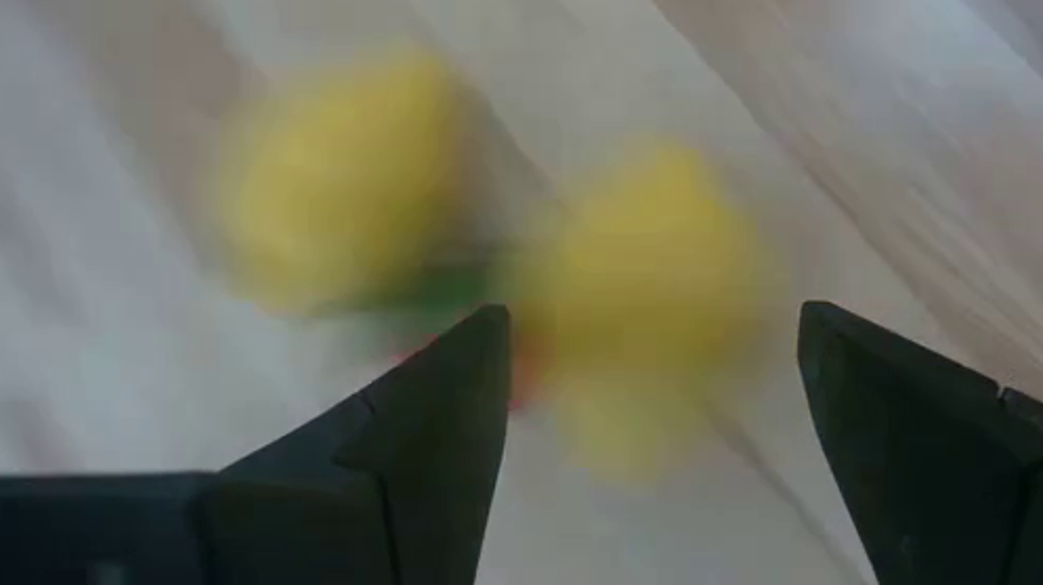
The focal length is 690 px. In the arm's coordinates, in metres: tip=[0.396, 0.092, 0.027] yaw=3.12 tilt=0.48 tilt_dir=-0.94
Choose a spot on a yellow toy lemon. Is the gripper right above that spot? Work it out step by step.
Yellow toy lemon: pixel (643, 273)
Where the gripper would land: (692, 305)
Gap right in the image ~ -0.010 m
Gap up in the image ~ 0.006 m
Image right, in the arm's axes = (cos(yaw), sin(yaw)) = (cos(3.12), sin(3.12)) = (-1.000, 0.022)
Image up, in the arm's axes = (-sin(yaw), cos(yaw)) = (-0.022, -1.000)
Move = gap right * image right + gap up * image up = -0.010 * (-1.000, 0.022) + 0.006 * (-0.022, -1.000) = (0.010, -0.006) m
Target = tip + move = (0.396, 0.092) + (0.010, -0.006) = (0.406, 0.086) m
Length of the move = sqrt(0.010**2 + (-0.006)**2) = 0.012 m
Lined up (within 0.02 m)? 0.012 < 0.02, so yes
